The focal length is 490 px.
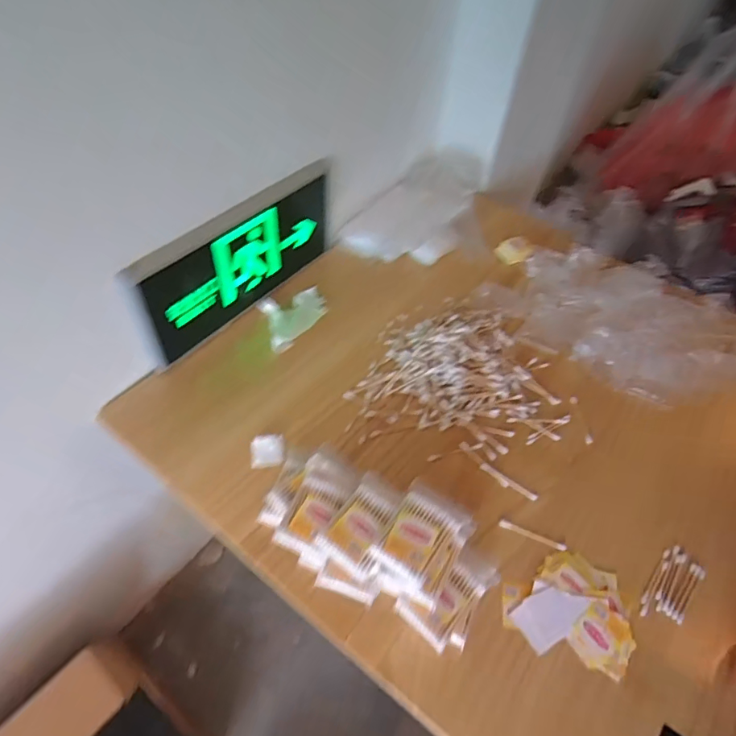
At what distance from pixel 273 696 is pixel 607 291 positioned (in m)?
0.928

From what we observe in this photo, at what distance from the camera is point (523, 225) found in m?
1.195

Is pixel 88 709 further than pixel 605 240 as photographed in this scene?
No

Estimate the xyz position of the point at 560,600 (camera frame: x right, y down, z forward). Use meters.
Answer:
(0.194, 0.235, 0.491)

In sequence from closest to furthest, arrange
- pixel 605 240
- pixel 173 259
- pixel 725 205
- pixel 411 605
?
pixel 411 605
pixel 173 259
pixel 725 205
pixel 605 240

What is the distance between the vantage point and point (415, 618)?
0.448 m

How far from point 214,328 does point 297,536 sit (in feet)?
1.108

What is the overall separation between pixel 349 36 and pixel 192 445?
2.001 ft

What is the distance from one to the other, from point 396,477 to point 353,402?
0.383 feet

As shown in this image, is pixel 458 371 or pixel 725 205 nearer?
pixel 458 371

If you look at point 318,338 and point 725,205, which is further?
point 725,205

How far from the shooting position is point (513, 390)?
660 millimetres

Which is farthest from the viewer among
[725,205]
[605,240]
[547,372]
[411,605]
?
[605,240]

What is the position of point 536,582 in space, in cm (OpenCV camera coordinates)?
(17.4, 22.1, 50.1)

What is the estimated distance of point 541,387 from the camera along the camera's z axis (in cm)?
67.6

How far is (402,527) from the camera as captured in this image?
17.69 inches

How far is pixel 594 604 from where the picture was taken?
1.611ft

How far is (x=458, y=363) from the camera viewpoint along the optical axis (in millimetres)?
642

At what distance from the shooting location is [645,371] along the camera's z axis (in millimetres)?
700

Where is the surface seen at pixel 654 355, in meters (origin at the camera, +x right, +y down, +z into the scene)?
(0.423, -0.018, 0.719)

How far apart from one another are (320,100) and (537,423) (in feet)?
2.335

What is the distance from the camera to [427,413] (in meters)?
0.624

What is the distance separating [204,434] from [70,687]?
32.2 cm
